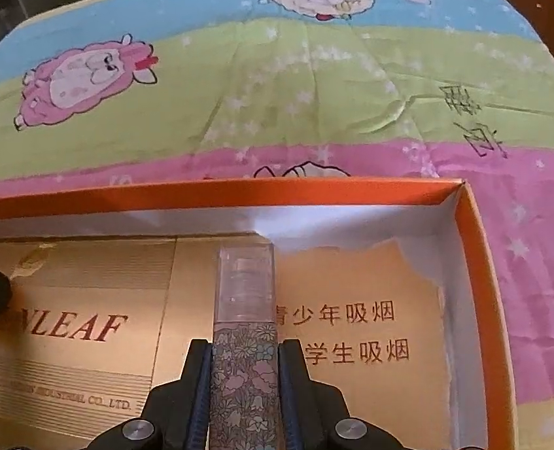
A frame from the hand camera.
- the spot at pixel 152,275 depth estimate (centimeters): 15
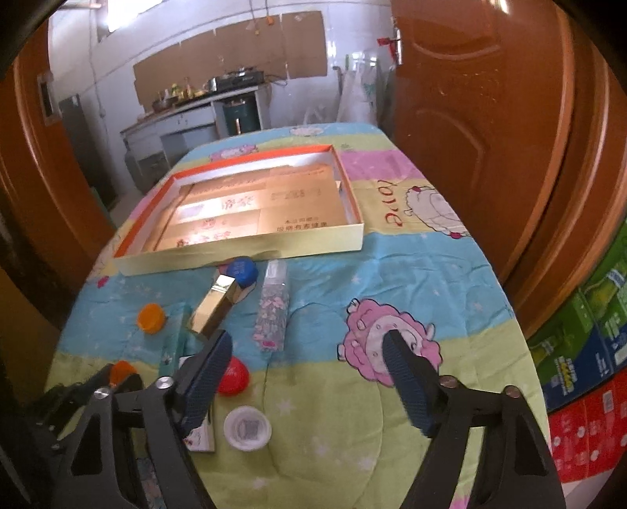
- the spot at pixel 130,122 depth estimate (centimeters): 162
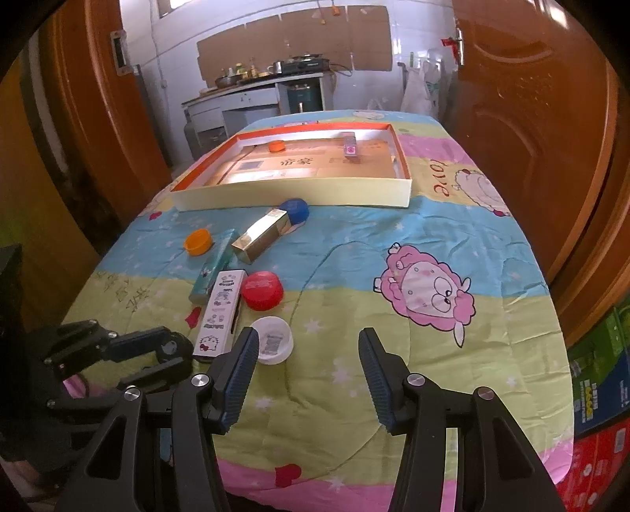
- the spot at pixel 216,115 depth estimate (centimeters): 158
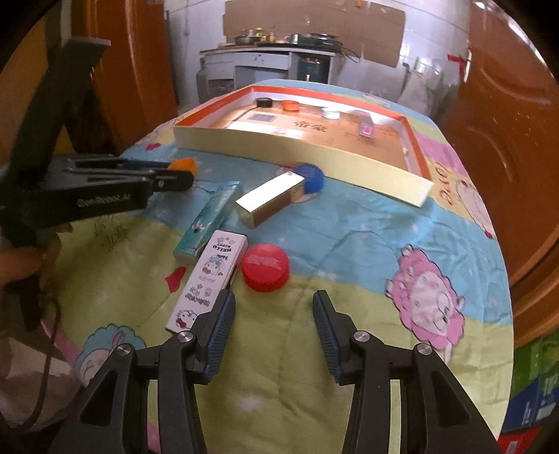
- the spot at pixel 261,183 depth estimate (centimeters): 20
